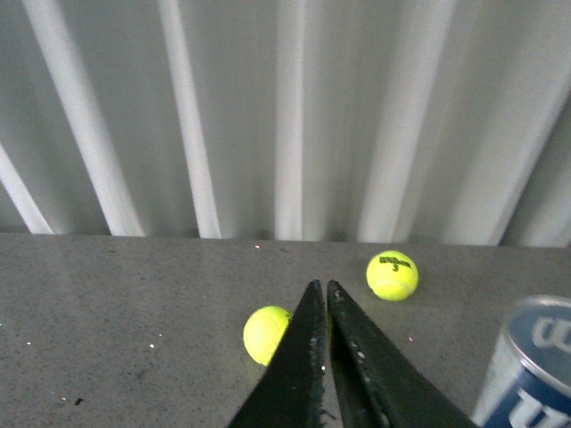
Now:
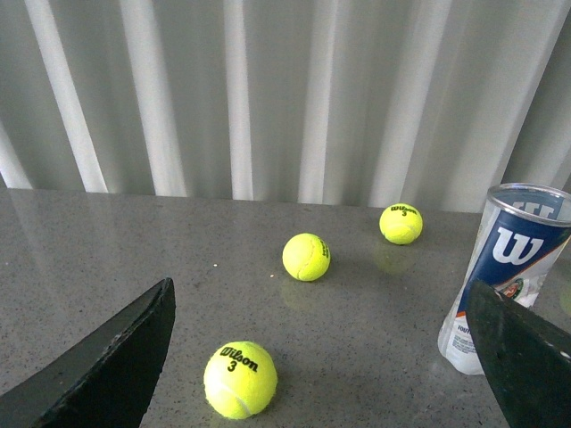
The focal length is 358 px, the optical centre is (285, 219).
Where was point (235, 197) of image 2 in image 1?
[200, 235]
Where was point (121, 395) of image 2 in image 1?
on the gripper
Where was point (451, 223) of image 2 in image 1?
[452, 262]
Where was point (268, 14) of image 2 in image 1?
[218, 25]
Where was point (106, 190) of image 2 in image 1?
[51, 232]
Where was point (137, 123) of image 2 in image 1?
[78, 156]
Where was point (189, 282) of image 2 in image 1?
[131, 370]
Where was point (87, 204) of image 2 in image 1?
[26, 252]
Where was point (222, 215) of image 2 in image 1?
[183, 262]
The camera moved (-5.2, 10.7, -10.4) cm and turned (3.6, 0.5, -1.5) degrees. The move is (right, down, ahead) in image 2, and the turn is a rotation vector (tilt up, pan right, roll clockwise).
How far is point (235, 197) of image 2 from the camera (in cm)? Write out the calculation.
Match in image 1: (200, 235)
Lens distortion: small
With the camera's turn undone = (200, 235) rotated by (-3.6, -0.5, 1.5) degrees = (196, 255)
Disparity in y = 255 - 197 = 58 px
Pixels from centre = 255 - 219 = 36 px
Depth = (focal length × move down - pixels from centre × move ahead) / disparity = (358 × 10.7 - 36 × (-10.4)) / 58 = (3830.6 - (-374.4)) / 58 = 4205 / 58 = 72.5 cm
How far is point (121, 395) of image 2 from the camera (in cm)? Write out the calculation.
Match in image 1: it moves with the camera, so can't triangulate
Depth ≈ 7.4 cm
